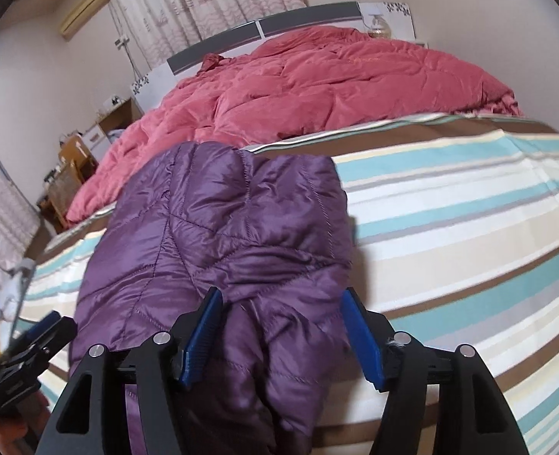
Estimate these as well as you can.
Now find how far the spot at pixel <401, 287> is from the spot at pixel <174, 249>. In mm, please. A rough figure will do. Answer: roughly 170 millimetres
i need the depth for the spot at pixel <401, 287>
In mm, please. A rough figure will do. Answer: The depth is 170 millimetres.
Distance, the spot at pixel <289, 237> to the spot at pixel <434, 287>, in mm? A rough figure will do. Answer: Roughly 132 millimetres in a straight line.
Can you tell me whether the spot at pixel <174, 249> or the spot at pixel <272, 181> is closer to the camera? Answer: The spot at pixel <174, 249> is closest.
Work out how far the spot at pixel <289, 237> is from the camera's viewpoint. In mm, please. A rough figure will do. Answer: Roughly 125 millimetres from the viewpoint.
Is it more than 100 millimetres from the camera to the spot at pixel <434, 287>? Yes or no? Answer: yes
How far is the spot at pixel <247, 92> from me, looking through this camera, in mm? A rough figure will do. Answer: Approximately 621 millimetres.
Is the spot at pixel <196, 174> less than 100 millimetres out from the lens? Yes or no? Answer: no
